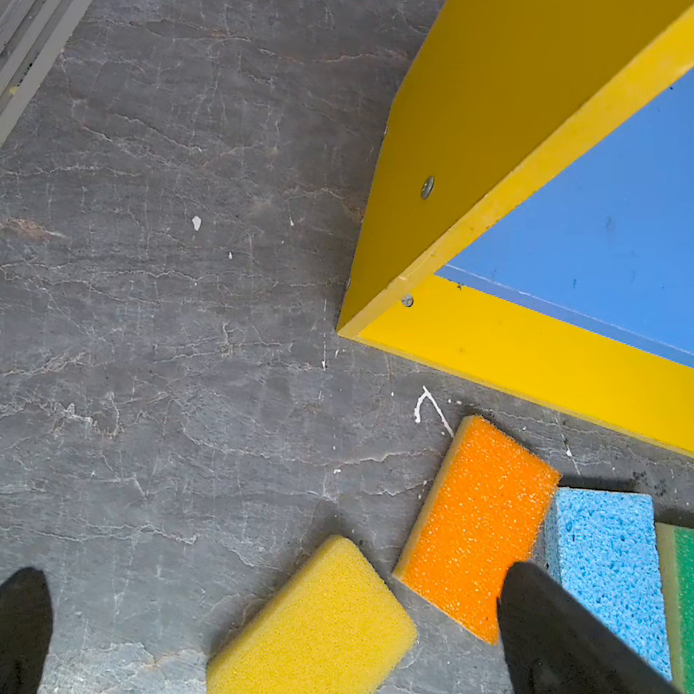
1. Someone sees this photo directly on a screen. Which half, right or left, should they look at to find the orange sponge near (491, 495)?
Right
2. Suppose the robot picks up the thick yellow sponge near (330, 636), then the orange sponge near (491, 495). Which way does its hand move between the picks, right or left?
Right
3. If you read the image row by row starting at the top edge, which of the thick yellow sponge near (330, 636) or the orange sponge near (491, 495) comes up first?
The orange sponge
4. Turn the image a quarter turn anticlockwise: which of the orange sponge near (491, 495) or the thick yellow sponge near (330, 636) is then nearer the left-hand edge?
The orange sponge
